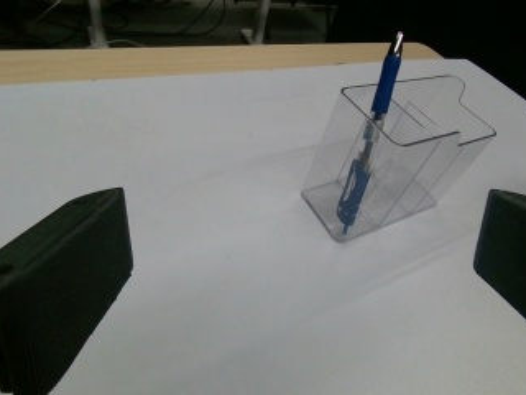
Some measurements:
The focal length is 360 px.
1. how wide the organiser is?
Around 15.4 centimetres across.
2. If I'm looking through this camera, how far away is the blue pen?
Looks like 24.1 centimetres.
